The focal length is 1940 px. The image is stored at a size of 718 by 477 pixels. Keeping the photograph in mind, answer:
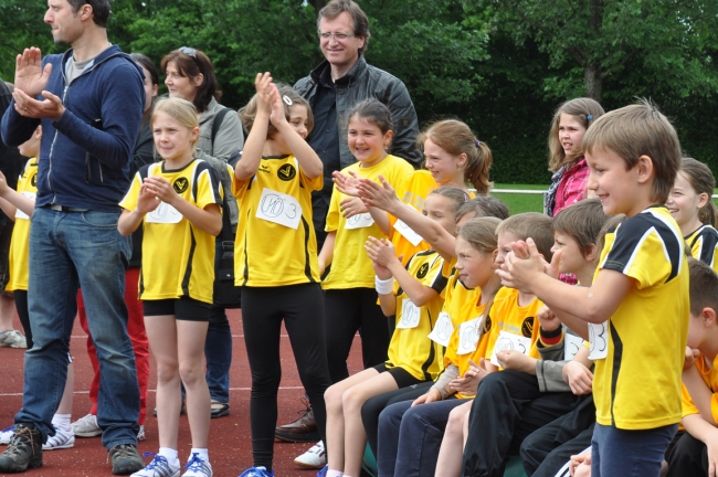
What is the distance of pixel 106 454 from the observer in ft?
33.7

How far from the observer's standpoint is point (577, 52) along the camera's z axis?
2338 inches

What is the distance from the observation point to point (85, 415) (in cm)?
1194

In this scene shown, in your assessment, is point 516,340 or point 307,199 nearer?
point 516,340

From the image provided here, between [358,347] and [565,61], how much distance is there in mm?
47134

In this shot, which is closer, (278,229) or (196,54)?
(278,229)

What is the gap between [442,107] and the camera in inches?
2405

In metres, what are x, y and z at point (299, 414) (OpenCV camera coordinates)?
(-0.37, 1.12, 12.27)

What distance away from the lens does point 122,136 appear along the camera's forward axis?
30.3 feet

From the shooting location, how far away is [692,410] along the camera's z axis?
6403mm

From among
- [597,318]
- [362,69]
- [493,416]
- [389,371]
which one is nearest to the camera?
[597,318]

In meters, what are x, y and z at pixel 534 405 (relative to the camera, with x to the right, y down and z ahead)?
(0.66, 0.63, 7.27)

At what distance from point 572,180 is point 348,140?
1199 millimetres

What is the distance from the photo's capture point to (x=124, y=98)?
9357 mm

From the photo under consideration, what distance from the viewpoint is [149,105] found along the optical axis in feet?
38.4

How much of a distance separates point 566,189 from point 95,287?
8.45 ft

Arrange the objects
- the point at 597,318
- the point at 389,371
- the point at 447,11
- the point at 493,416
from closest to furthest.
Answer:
the point at 597,318 < the point at 493,416 < the point at 389,371 < the point at 447,11

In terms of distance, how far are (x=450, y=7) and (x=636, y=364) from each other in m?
65.2

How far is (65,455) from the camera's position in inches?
403

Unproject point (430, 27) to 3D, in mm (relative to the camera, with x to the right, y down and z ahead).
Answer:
(2101, -6239, 57104)

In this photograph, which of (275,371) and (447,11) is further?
(447,11)

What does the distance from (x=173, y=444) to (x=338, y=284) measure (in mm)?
1150

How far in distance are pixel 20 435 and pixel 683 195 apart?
11.4 ft
